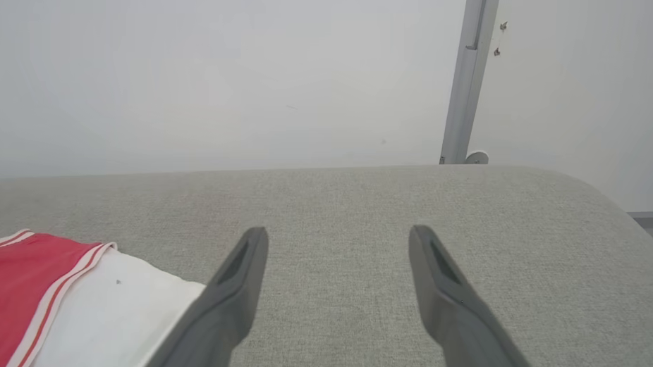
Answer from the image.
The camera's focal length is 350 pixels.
Looking at this photo, what's the depth of the grey metal post located at column 472, row 49? Reply in plain English.
The camera is 20.8 inches from the grey metal post located at column 472, row 49.

Looking at this photo, what's the depth of the spot at column 120, row 165? Reply in plain English.
The camera is 23.1 inches from the spot at column 120, row 165.

Looking at this photo, what's the depth of the spot at column 37, row 38? Reply in plain English.
The camera is 18.7 inches from the spot at column 37, row 38.

Looking at this photo, what's the depth of the spot at column 372, row 49? Reply in plain English.
The camera is 19.8 inches from the spot at column 372, row 49.

Looking at this photo, what's the depth of the spot at column 293, row 251? Reply in plain English.
The camera is 11.9 inches from the spot at column 293, row 251.

Looking at this photo, what's the depth of the spot at column 322, row 67? Reply in plain English.
The camera is 20.3 inches from the spot at column 322, row 67.

Distance of the spot at column 637, row 98 from camera < 17 inches? Reply YES or NO.
NO

For this image, determine the depth of the spot at column 562, row 113. Reply in plain English.
It's roughly 23.0 inches from the lens.

